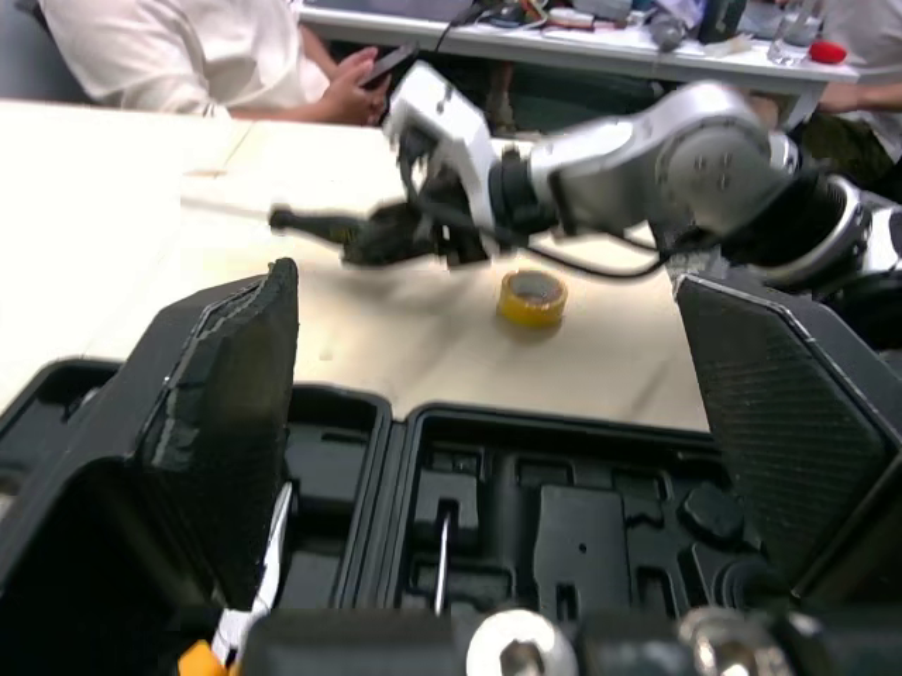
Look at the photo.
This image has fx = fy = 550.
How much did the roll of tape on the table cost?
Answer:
The photo can't show what the tape cost.
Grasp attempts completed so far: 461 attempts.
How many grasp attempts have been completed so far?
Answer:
So far, 461 attempts have been completed.
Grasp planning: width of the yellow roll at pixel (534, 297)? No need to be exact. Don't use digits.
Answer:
forty-seven millimetres
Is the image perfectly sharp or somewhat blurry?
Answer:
Somewhat blurry
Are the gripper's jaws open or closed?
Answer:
Open
